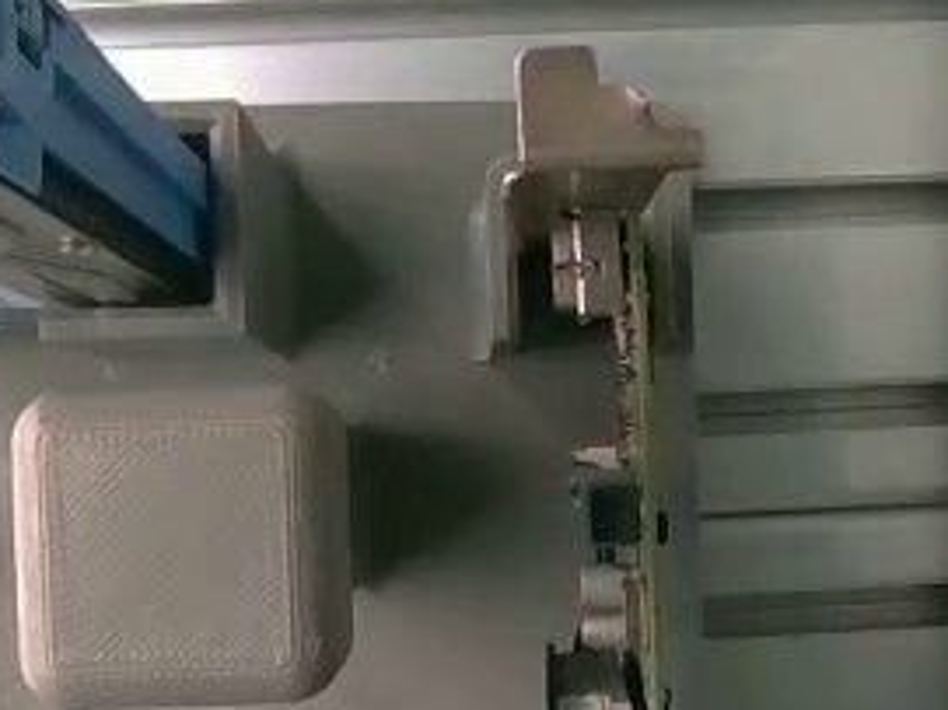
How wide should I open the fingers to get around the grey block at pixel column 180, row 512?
About 3.0 centimeters
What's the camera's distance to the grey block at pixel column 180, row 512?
About 12.2 centimeters
